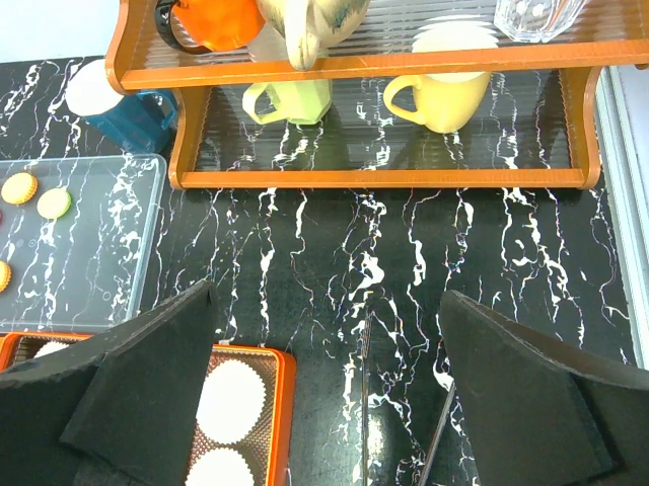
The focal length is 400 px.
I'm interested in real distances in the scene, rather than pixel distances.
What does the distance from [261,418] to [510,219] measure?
34.2 centimetres

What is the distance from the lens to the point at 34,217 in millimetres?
552

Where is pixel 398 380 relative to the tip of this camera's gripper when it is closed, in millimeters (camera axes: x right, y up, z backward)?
(73, -118, -260)

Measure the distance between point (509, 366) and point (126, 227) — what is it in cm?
53.4

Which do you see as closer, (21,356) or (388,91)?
(388,91)

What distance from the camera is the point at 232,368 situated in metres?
0.41

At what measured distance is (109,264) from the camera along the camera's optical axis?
50.9 centimetres

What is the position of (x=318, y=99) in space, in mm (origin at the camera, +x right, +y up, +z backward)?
(-11, 170, -457)

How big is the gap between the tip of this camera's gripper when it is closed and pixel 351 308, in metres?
0.30

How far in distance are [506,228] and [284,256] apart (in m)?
0.26

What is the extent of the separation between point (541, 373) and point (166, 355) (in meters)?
0.09

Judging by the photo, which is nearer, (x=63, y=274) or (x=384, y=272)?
(x=384, y=272)

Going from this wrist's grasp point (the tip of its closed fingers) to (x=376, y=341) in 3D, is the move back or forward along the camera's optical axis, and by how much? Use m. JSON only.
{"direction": "forward", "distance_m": 0.276}

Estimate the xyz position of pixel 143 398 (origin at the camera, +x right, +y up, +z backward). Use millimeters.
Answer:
(-44, -36, -93)

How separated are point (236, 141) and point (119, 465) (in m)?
0.50

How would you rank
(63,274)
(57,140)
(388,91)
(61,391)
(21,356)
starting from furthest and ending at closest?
(57,140) → (63,274) → (21,356) → (388,91) → (61,391)

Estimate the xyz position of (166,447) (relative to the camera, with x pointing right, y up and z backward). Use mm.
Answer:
(-43, -54, -106)

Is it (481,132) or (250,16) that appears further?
(481,132)

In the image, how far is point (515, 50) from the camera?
1.092ft

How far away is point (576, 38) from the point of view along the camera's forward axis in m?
0.33

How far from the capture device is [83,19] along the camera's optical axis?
1.893 ft

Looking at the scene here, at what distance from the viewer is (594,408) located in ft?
0.20

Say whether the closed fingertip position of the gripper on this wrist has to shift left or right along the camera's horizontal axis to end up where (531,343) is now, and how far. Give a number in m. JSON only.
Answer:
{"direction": "right", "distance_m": 0.048}

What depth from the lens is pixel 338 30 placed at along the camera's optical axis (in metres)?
0.33

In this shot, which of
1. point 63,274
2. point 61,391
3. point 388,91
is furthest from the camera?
point 63,274

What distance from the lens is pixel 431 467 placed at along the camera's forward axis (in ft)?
1.24

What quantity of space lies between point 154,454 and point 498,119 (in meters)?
0.51
